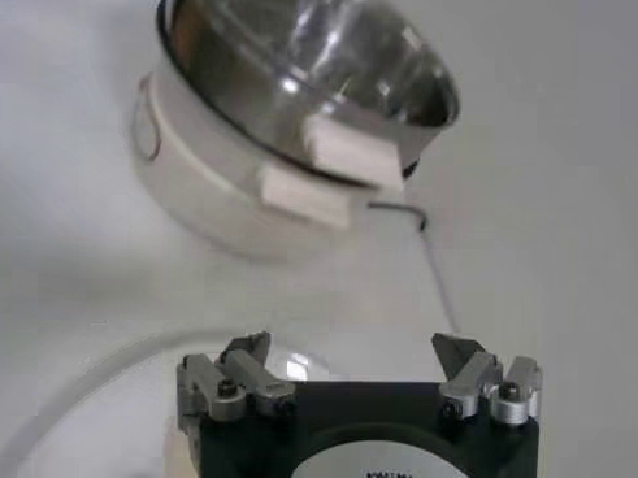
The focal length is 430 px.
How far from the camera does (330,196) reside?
372 millimetres

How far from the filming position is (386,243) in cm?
56.0

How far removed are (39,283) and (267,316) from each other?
0.612 feet

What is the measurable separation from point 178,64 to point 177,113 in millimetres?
40

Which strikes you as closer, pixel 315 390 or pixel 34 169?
pixel 315 390

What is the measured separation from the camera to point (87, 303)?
34.4cm

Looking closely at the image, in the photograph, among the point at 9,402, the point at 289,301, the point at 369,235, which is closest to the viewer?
the point at 9,402

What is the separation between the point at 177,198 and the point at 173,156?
0.143ft

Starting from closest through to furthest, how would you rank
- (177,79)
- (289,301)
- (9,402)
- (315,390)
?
(315,390) < (9,402) < (177,79) < (289,301)

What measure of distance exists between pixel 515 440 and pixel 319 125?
0.255 m

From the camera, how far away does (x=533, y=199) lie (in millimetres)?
508

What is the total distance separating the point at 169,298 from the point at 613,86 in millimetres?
487

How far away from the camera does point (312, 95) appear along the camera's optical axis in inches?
12.69

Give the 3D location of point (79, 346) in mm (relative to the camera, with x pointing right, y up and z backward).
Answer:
(-177, -79, -322)

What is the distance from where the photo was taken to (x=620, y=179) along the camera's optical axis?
412 millimetres

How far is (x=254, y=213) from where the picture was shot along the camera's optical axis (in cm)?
40.8

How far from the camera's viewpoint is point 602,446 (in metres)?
0.401

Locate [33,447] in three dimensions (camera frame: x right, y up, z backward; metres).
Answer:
(-0.169, -0.124, -0.258)

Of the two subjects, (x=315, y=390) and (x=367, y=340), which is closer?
(x=315, y=390)

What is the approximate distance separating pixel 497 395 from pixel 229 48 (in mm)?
293

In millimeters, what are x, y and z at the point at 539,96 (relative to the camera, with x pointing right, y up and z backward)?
(271, 174, -519)

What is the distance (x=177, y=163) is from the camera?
39.5 cm
